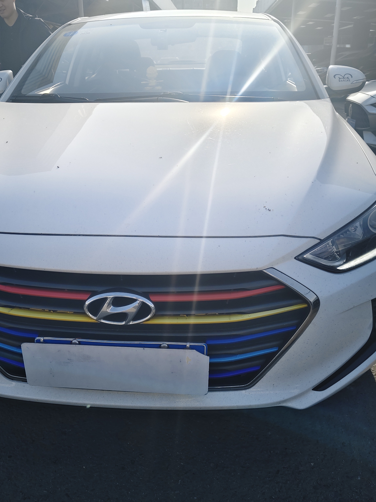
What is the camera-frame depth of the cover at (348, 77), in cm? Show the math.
Edges: (326, 78), (365, 78)
Physical size across the line of sight ≈ 20.8 cm
Apparent size = 365 − 326 = 39 px
Focal length ≈ 440 px
Depth = focal length × physical size / apparent size = 440 × 20.8 / 39 = 234.7 cm
